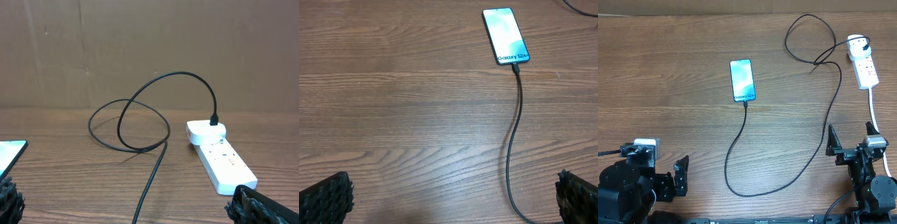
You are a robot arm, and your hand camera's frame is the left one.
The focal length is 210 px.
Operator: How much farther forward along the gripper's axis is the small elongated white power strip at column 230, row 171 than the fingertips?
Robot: 0.201 m
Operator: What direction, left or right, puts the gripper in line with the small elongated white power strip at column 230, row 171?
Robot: Right
